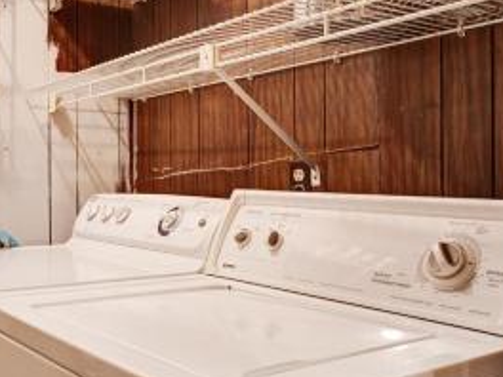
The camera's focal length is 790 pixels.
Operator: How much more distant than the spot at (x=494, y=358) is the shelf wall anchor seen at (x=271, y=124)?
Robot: 0.68 m
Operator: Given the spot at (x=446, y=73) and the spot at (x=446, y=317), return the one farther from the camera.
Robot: the spot at (x=446, y=73)
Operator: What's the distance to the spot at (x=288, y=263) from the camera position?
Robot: 1.63 m
